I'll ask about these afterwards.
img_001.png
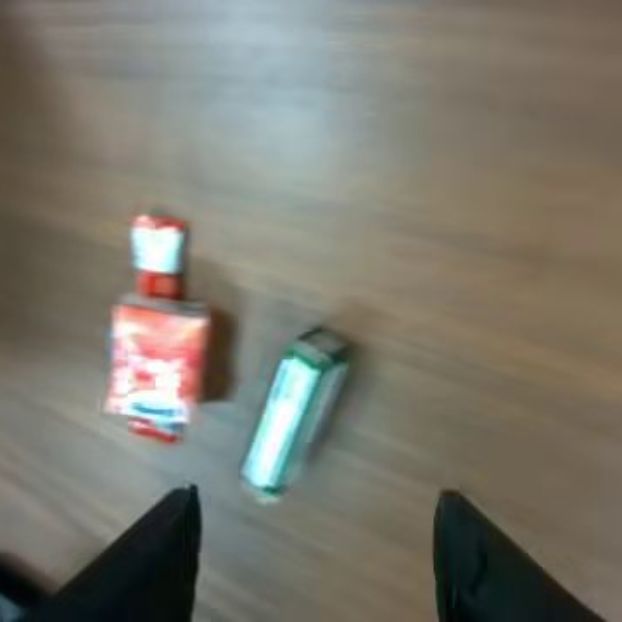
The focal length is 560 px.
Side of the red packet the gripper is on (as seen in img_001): right
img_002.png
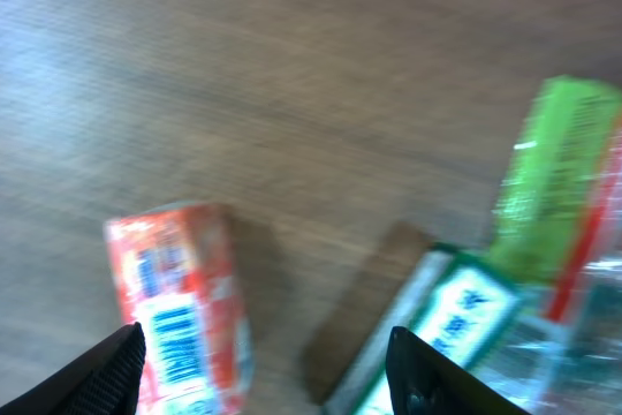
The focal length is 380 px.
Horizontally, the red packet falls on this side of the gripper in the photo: left
